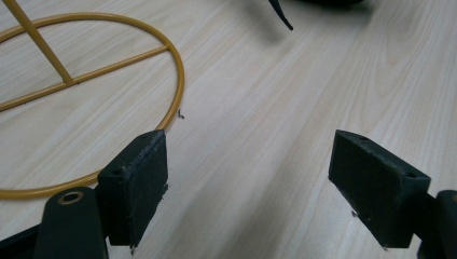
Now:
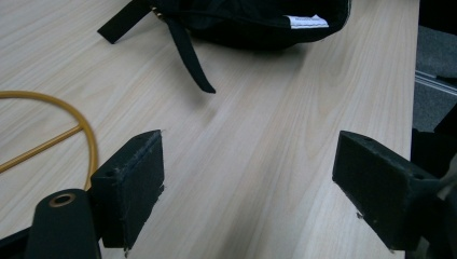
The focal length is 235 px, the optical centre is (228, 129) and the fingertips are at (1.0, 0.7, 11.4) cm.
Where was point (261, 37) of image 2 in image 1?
out of view
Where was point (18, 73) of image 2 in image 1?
[109, 1]
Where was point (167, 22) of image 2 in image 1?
out of view
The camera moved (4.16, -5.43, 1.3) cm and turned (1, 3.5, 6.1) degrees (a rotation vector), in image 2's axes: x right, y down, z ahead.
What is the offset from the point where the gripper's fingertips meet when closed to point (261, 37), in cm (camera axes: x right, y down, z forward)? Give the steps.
In image 1: out of view, so can't triangulate
Depth ~ 19.3 cm
Right of the camera = (x - centre x) * depth / focal length = (261 - 228) * 19.3 / 235 = 2.7 cm
Down from the camera = (y - centre y) * depth / focal length = (37 - 129) * 19.3 / 235 = -7.6 cm
From the fingertips = (right, down, depth) - fingertips = (2.7, -7.6, 19.3) - (1.0, 0.7, 11.4) = (1.7, -8.3, 7.9) cm
Is that point where the fingertips would close? no
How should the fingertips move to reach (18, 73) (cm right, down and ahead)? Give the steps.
In image 1: (109, 1)
Lens distortion: small
Without the rotation = (109, 1) rotated by (-1, -3.5, -6.1) degrees = (78, 16)
Disparity in x = 78 - 18 = 60 px
Pixels from centre = 78 - 228 = -150 px
Depth = (focal length * move right - pixels from centre * move ahead) / disparity = (235 * 4.16 - (-150) * 1.3) / 60 = (977.6 - (-195)) / 60 = 1172.6 / 60 = 19.5 cm
Right of the camera ~ -17.6 cm
Down from the camera ~ -4.7 cm
From the fingertips = (right, down, depth) - fingertips = (-17.6, -4.7, 19.5) - (1.0, 0.7, 11.4) = (-18.6, -5.4, 8.1) cm
Is that point where the fingertips would close? no
